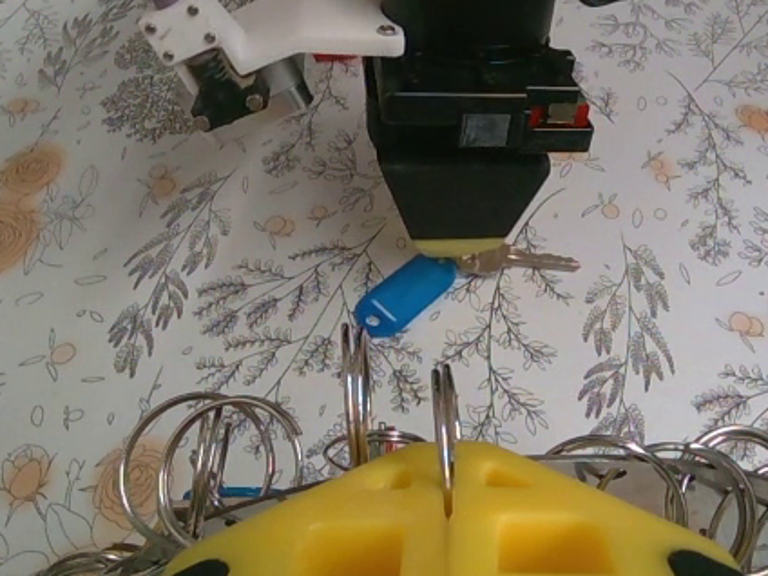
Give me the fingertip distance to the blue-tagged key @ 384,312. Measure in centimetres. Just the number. 18.3
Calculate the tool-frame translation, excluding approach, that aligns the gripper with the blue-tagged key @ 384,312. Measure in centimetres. 2.1 left / 8.2 down
